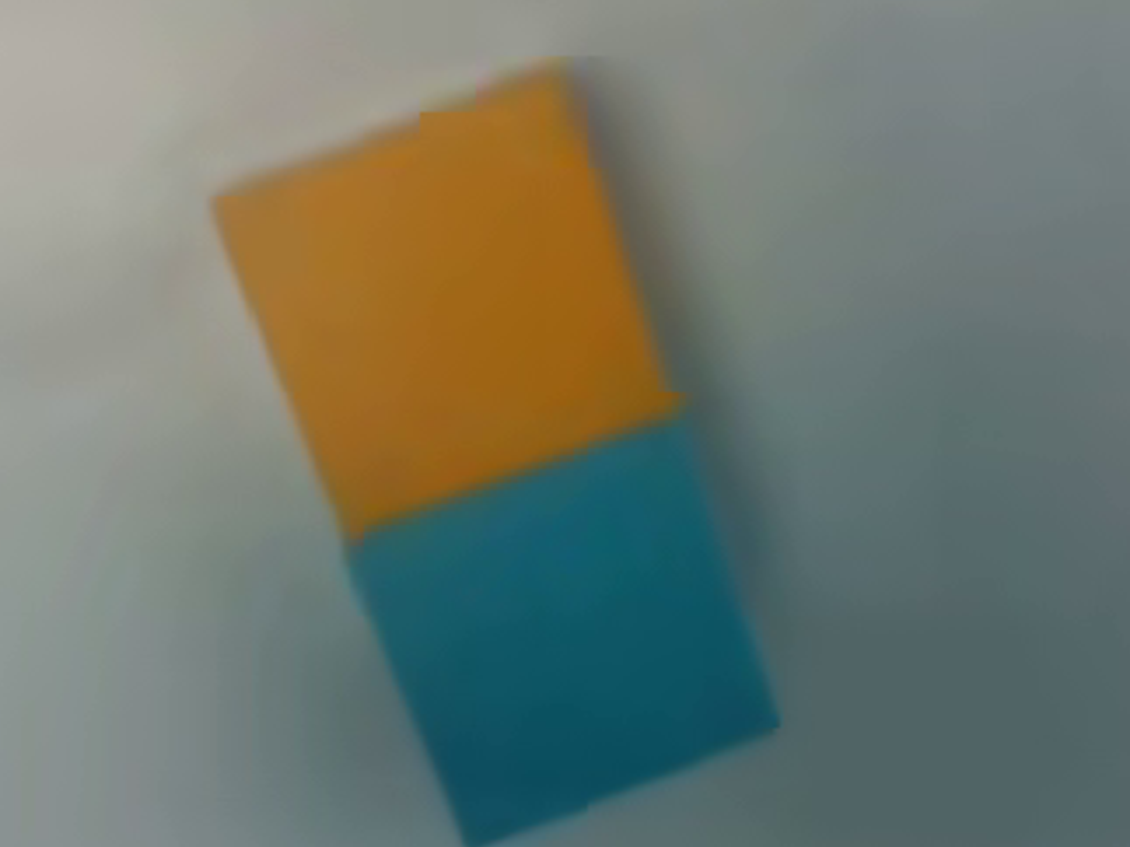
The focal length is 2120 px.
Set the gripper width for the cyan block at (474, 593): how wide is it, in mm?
41mm.
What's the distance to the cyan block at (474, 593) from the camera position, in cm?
25cm.
